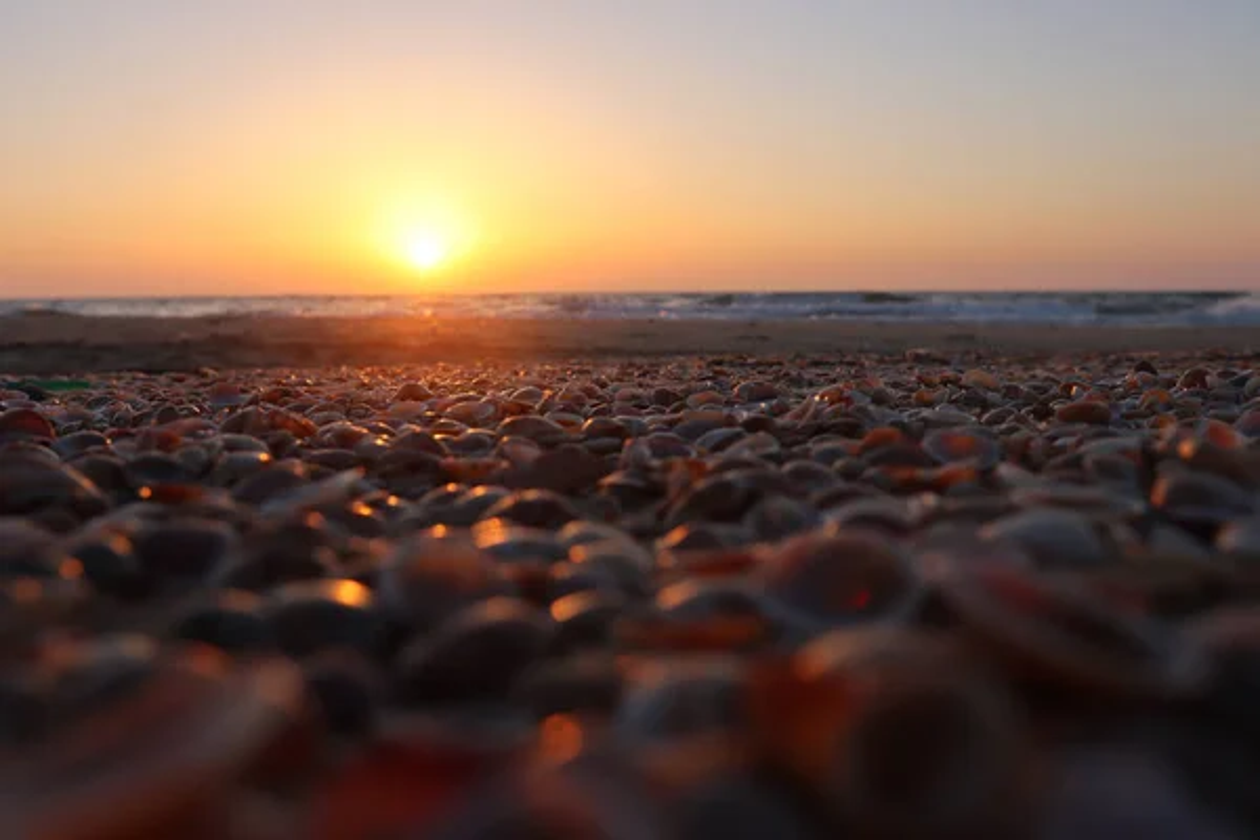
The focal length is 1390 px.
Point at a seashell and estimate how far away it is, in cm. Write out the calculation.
Position in the image: (1065, 635)
Endpoints: (937, 584), (1193, 687)
Size in the image = √((1193 - 937)² + (687 - 584)²) = 276 px
Real size ≈ 4.0 cm
Distance from the camera = focal length × real size / size in the image = 1390 × 4.0 / 276 = 20.1 cm
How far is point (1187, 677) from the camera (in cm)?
19.8
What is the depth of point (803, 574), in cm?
24.4
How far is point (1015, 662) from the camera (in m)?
0.20
